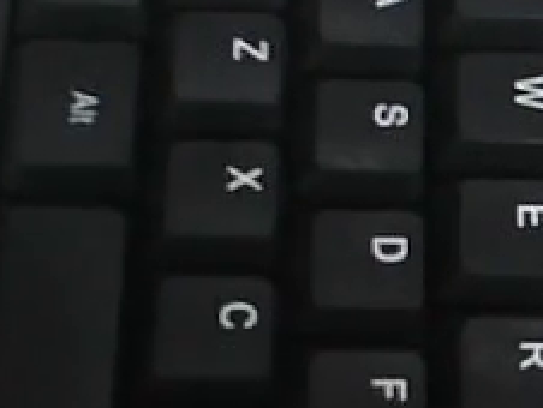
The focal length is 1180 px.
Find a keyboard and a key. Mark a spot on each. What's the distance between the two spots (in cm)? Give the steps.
Keyboard: pixel (402, 190), depth ≈ 15.6 cm
Key: pixel (70, 142), depth ≈ 15.4 cm
Offset across the image ≈ 4.4 cm
Depth offset = 15.6 - 15.4 = 0.2 cm
Distance = √(offset across the image² + depth offset²) = √(4.4² + 0.2²) = 4.4 cm
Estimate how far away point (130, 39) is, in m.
0.161
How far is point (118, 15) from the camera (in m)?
0.161
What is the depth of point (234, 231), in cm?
15.2
